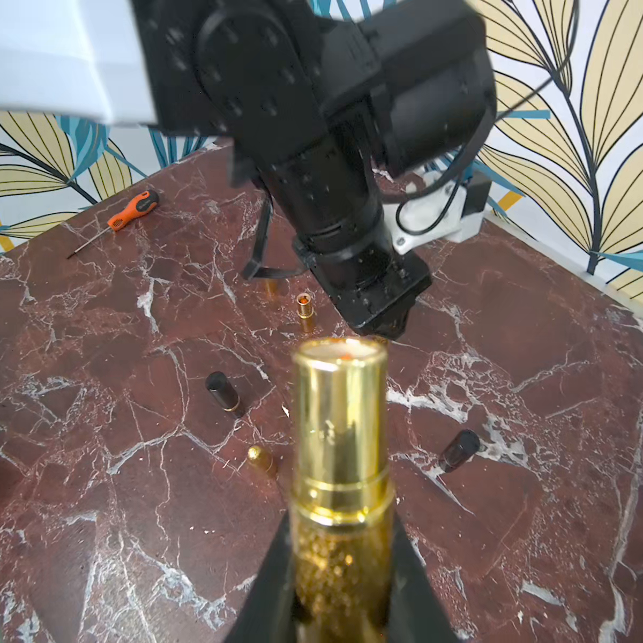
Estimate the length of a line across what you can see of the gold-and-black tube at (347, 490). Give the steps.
Actual size ≈ 1.8 cm
Edges: (292, 490), (394, 490)
Size in the image = 394 - 292 = 102 px
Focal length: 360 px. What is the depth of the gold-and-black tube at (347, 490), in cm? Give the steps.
Depth = focal length × actual size / size in the image = 360 × 1.8 / 102 = 6.4 cm
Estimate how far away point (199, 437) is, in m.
0.399
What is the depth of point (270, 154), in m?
0.164
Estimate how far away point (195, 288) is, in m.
0.503
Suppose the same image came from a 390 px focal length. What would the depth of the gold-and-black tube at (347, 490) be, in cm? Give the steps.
Depth = focal length × actual size / size in the image = 390 × 1.8 / 102 = 6.9 cm
